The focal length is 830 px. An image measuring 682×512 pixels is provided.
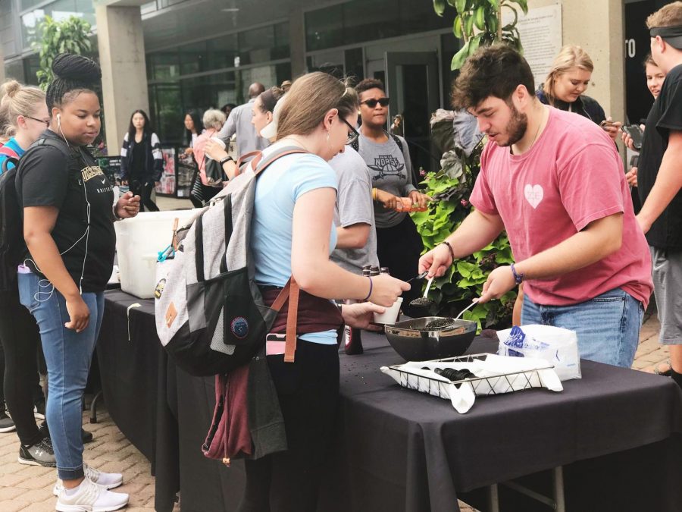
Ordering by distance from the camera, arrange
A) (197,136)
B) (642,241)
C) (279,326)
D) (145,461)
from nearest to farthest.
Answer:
(279,326) < (642,241) < (145,461) < (197,136)

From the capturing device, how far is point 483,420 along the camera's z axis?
2.26 meters

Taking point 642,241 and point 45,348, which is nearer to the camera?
point 642,241

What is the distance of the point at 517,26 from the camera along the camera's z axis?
7.60 metres

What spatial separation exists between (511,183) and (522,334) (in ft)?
1.91

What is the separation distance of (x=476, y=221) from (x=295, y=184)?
1.17 meters

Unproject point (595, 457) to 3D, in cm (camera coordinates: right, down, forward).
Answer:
(83, 66, 270)

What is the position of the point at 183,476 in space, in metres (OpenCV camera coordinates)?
(-0.66, 0.93, 3.48)

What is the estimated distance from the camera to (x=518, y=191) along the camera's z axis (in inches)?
111

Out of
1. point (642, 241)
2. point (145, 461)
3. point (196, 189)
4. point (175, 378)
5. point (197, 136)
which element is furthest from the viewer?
point (197, 136)

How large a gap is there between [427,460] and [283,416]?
0.45 metres

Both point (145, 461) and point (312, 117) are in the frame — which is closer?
point (312, 117)

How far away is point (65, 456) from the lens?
3.84 metres

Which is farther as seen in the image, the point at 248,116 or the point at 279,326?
the point at 248,116

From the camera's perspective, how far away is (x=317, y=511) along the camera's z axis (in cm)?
279

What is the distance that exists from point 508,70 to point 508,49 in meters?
0.08

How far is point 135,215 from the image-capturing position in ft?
13.9

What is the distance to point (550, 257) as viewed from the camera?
263cm

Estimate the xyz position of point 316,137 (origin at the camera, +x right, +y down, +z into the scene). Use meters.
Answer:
(-0.07, -0.35, 2.44)

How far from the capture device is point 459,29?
645cm

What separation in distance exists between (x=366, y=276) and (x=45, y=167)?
1621 millimetres

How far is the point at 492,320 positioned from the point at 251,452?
352cm

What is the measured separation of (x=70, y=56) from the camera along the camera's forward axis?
3.74 meters
